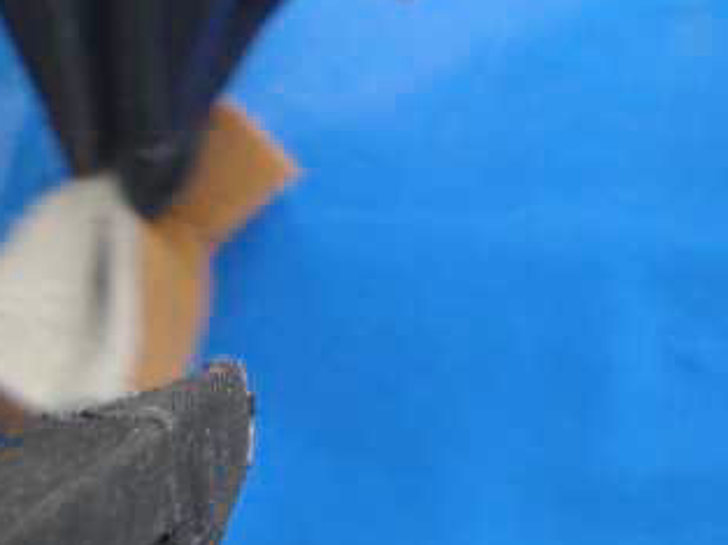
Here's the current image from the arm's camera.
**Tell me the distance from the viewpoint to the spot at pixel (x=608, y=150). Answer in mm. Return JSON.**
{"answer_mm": 397}

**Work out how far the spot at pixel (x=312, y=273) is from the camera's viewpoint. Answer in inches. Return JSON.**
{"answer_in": 15.4}

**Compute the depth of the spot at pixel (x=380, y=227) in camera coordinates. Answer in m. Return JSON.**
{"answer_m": 0.395}

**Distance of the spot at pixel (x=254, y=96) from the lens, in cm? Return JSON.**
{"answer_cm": 42.0}

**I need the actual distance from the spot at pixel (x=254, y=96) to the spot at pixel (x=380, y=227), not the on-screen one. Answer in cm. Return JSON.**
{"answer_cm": 5.7}

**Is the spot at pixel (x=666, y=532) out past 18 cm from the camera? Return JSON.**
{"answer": true}

